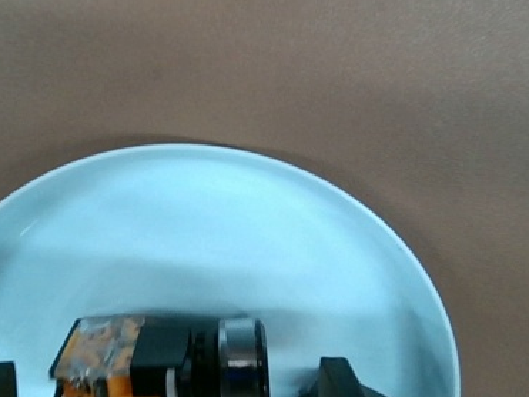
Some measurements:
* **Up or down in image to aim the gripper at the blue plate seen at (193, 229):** up
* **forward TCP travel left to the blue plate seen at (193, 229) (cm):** 2.8
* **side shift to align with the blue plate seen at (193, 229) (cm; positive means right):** 0.6
